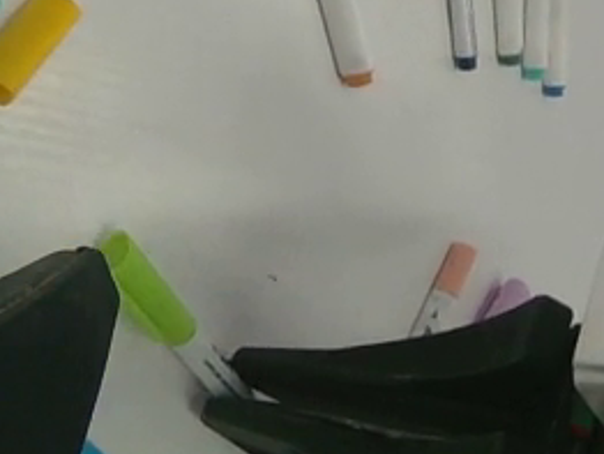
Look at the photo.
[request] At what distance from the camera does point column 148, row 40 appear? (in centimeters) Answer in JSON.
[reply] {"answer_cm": 26.7}
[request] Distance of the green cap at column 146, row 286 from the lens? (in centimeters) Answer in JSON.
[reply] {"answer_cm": 26.5}
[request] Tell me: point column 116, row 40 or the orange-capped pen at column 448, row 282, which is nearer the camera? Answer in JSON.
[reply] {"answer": "point column 116, row 40"}
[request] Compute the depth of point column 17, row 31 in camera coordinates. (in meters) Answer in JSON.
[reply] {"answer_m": 0.225}
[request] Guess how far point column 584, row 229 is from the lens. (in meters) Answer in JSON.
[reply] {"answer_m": 0.613}
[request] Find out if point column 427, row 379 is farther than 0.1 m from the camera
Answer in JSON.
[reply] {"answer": true}
